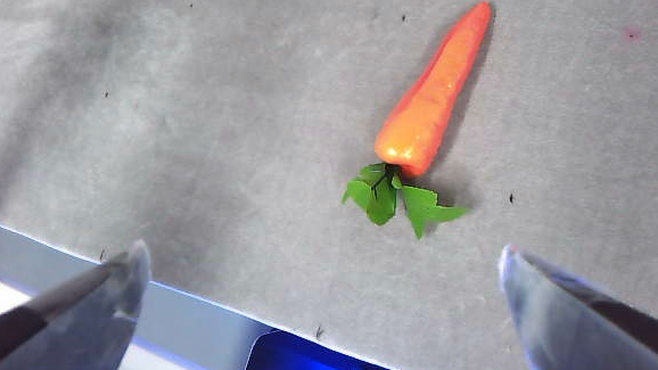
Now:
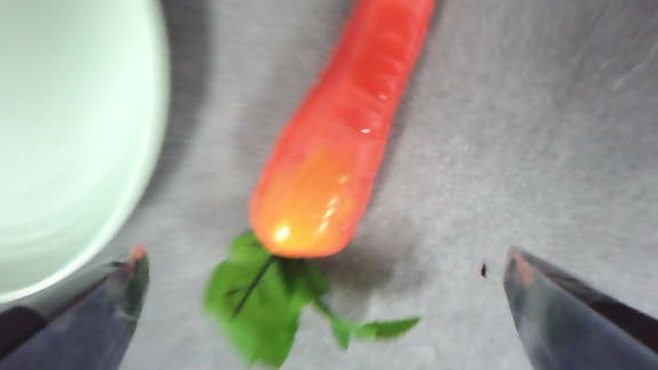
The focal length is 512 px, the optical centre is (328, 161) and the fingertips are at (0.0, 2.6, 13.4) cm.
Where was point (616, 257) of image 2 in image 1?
[594, 187]
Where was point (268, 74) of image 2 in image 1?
[390, 92]
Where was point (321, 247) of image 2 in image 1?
[412, 157]
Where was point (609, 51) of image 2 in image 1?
[580, 72]
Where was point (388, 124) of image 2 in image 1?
[452, 101]
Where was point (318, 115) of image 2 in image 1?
[413, 96]
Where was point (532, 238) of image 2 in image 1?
[541, 177]
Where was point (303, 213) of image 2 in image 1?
[403, 138]
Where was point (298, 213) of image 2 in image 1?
[400, 138]
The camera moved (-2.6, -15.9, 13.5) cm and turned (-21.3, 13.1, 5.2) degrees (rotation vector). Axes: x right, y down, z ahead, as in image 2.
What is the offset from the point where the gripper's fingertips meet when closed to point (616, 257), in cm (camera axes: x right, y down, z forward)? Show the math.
Same point in image 1: (594, 187)
Lens distortion: small
With the camera's turn undone = (594, 187) rotated by (21.3, -13.1, -5.2) degrees = (461, -22)
Shift in y = -22 - 257 = -279 px
Pixels from centre = -22 - 161 = -183 px
Depth = (focal length * move down - pixels from centre * move ahead) / shift = (512 * (-15.9) - (-183) * 13.5) / (-279) = (-8140.8 - (-2470.5)) / (-279) = -5670.3 / (-279) = 20.3 cm
Right of the camera = (x - centre x) * depth / focal length = (616 - 328) * 20.3 / 512 = 11.4 cm
Down from the camera = (y - centre y) * depth / focal length = (257 - 161) * 20.3 / 512 = 3.8 cm
Offset = (right, down, depth) - fingertips = (11.4, 3.8, 20.3) - (0.0, 2.6, 13.4) = (11.4, 1.2, 6.9) cm
If I closed now, would that point be between the fingertips? no
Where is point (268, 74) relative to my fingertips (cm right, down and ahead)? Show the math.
Same point in image 1: (390, 92)
Lens distortion: small
With the camera's turn undone = (390, 92) rotated by (21.3, -13.1, -5.2) degrees = (255, -124)
Shift in y = -124 - 74 = -198 px
Pixels from centre = -124 - 161 = -285 px
Depth = (focal length * move down - pixels from centre * move ahead) / shift = (512 * (-15.9) - (-285) * 13.5) / (-198) = (-8140.8 - (-3847.5)) / (-198) = -4293.3 / (-198) = 21.7 cm
Right of the camera = (x - centre x) * depth / focal length = (268 - 328) * 21.7 / 512 = -2.5 cm
Down from the camera = (y - centre y) * depth / focal length = (74 - 161) * 21.7 / 512 = -3.7 cm
Offset = (right, down, depth) - fingertips = (-2.5, -3.7, 21.7) - (0.0, 2.6, 13.4) = (-2.5, -6.3, 8.3) cm
If I closed now, would that point be between the fingertips? no
